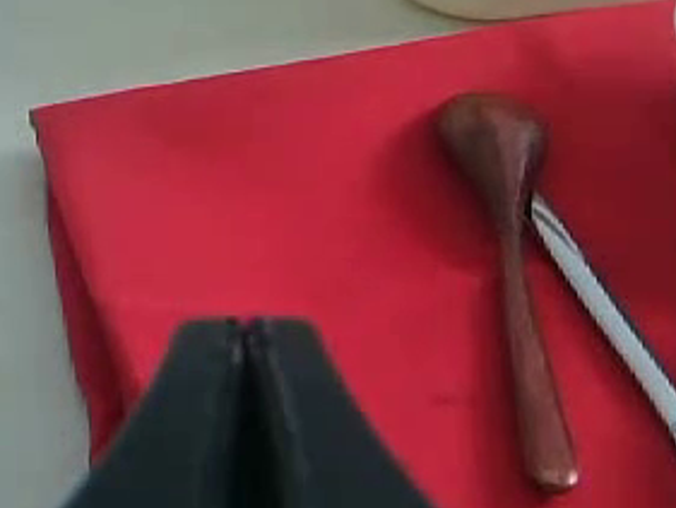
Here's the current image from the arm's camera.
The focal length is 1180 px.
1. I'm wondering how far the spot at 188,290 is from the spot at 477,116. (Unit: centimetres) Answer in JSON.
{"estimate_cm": 13.0}
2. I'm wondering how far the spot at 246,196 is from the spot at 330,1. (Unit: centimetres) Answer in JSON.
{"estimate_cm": 16.8}
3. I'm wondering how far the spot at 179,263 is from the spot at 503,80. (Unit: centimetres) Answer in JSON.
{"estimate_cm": 16.2}
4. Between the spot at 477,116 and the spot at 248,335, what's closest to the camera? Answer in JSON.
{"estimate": "spot at 248,335"}
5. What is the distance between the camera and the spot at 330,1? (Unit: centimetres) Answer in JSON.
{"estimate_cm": 55.0}
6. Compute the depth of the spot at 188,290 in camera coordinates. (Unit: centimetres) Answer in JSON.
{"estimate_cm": 38.1}
